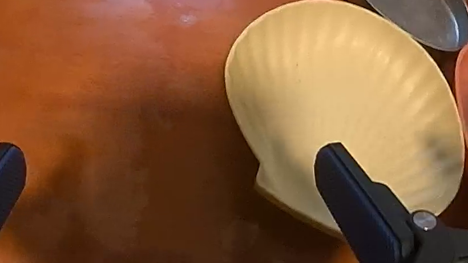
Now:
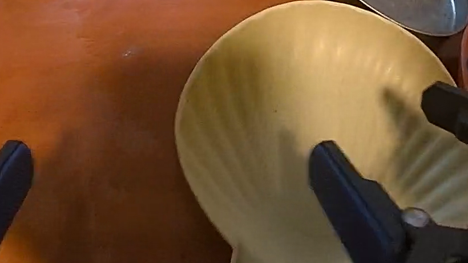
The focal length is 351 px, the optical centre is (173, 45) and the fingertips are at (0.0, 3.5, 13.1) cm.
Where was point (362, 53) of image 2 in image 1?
[374, 49]
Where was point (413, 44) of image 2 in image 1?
[417, 51]
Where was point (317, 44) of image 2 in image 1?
[338, 34]
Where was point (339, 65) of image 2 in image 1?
[354, 54]
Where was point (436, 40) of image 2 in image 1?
[438, 53]
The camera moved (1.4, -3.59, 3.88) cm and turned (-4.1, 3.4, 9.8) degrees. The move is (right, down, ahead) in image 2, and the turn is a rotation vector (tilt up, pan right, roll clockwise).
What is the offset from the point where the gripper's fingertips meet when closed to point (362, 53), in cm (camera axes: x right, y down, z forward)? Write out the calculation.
Match in image 1: (374, 49)
Lens distortion: too large to triangulate
Estimated depth ~ 16.2 cm
Right of the camera ~ 9.7 cm
Down from the camera ~ 0.4 cm
Offset = (right, down, depth) - fingertips = (9.7, 0.4, 16.2) - (0.0, 3.5, 13.1) = (9.7, -3.1, 3.1) cm
Between the fingers? no
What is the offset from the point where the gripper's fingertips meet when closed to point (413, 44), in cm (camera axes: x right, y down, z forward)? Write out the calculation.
Match in image 1: (417, 51)
Lens distortion: too large to triangulate
Estimated depth ~ 15.3 cm
Right of the camera ~ 12.6 cm
Down from the camera ~ 0.0 cm
Offset = (right, down, depth) - fingertips = (12.6, 0.0, 15.3) - (0.0, 3.5, 13.1) = (12.6, -3.5, 2.2) cm
Between the fingers? no
